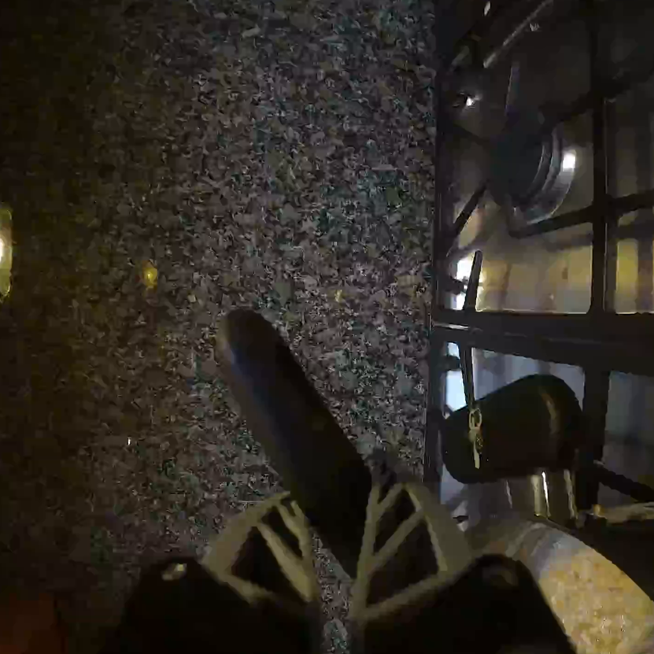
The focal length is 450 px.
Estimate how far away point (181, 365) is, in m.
0.497
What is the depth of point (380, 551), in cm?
8.8
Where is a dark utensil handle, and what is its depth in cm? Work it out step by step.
Pixel: (319, 464)
Opposite edges: (269, 457), (331, 416)
Apparent size = √((331 − 269)² + (457 − 416)²) = 74 px
True size ≈ 1.8 cm
Depth = focal length × true size ÷ apparent size = 450 × 1.8 ÷ 74 = 10.9 cm
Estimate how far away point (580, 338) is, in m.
0.274
